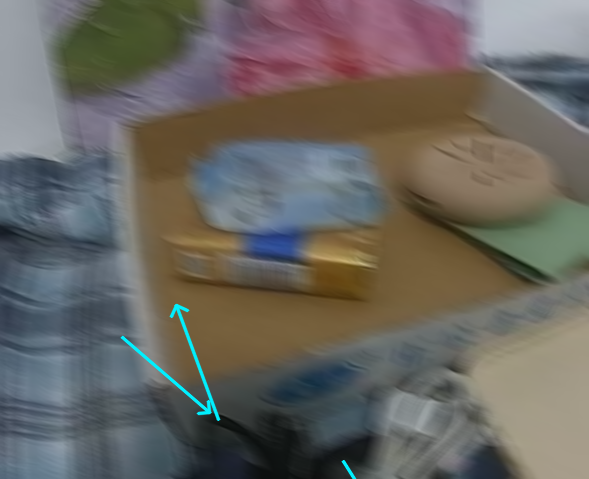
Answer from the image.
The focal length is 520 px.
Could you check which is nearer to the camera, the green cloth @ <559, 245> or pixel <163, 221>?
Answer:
the green cloth @ <559, 245>
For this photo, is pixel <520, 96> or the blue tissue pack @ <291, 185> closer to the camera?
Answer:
the blue tissue pack @ <291, 185>
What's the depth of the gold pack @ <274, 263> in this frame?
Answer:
21.0 cm
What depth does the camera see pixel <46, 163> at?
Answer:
27.3 cm
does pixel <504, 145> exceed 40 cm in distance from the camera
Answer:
nope
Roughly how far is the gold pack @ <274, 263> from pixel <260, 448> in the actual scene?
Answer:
8.3 cm
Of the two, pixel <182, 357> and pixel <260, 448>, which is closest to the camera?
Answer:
pixel <260, 448>
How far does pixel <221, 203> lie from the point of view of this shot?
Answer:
21.0 cm
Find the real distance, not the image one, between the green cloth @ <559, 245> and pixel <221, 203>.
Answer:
15.4 cm
